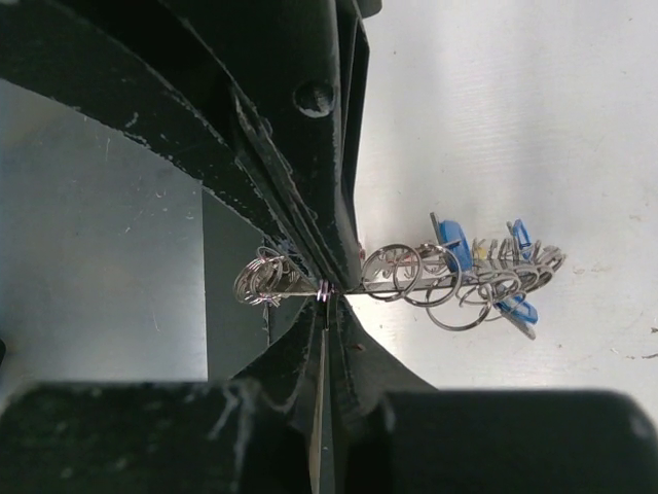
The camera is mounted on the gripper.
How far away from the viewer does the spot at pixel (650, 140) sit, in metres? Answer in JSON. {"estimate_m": 0.304}
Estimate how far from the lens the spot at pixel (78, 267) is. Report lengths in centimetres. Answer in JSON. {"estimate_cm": 48.4}
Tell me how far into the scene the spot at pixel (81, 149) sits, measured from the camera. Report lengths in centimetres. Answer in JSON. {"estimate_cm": 49.0}
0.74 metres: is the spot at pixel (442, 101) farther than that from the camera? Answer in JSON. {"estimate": false}
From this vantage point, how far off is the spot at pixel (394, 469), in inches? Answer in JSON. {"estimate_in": 1.2}
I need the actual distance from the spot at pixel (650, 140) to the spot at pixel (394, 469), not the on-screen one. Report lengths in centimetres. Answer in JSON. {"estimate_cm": 36.2}
